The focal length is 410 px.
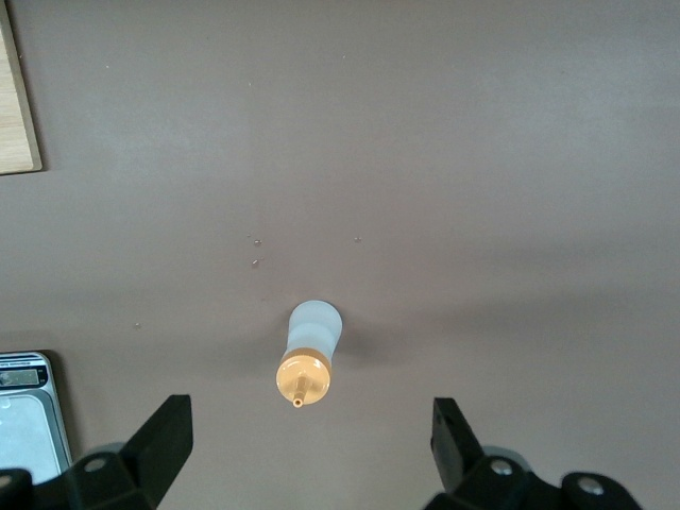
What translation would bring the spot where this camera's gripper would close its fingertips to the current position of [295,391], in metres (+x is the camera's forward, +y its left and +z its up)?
(0.218, 0.033, -0.066)

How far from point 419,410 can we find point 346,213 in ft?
0.978

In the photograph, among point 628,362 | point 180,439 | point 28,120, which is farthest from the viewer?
point 628,362

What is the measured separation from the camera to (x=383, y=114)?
505mm

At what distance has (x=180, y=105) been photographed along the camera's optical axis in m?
0.508

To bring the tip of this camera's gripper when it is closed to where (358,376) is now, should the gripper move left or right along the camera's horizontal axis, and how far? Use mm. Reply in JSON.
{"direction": "right", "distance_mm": 33}

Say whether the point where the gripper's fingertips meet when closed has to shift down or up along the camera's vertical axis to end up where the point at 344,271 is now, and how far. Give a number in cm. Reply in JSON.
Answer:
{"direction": "up", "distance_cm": 4.0}

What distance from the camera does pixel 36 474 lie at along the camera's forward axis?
570 mm

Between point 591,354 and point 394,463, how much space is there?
0.317 meters

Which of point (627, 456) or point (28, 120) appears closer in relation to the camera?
point (28, 120)

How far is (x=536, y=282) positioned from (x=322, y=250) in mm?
286

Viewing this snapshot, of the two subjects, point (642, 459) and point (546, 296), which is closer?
point (546, 296)

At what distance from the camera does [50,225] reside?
0.540 metres

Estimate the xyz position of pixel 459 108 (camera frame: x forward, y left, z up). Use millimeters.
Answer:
(502, -143, 181)

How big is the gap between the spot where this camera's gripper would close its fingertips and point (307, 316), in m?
0.347

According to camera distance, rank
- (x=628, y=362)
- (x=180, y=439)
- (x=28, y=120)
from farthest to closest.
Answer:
1. (x=628, y=362)
2. (x=28, y=120)
3. (x=180, y=439)

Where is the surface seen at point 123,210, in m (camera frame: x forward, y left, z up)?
(0.534, 0.286, 0.060)

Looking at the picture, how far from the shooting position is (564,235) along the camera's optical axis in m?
0.530

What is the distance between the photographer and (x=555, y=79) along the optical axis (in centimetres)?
49.3

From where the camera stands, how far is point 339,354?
568 millimetres

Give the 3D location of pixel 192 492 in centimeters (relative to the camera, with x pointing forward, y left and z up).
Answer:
(61.5, 22.6, -35.6)

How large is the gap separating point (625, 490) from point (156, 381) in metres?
0.600

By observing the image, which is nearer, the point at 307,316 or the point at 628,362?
the point at 307,316

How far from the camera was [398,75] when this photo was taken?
496mm

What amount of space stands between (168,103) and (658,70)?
0.597 metres

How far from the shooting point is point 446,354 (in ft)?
1.852

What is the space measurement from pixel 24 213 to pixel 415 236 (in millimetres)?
515
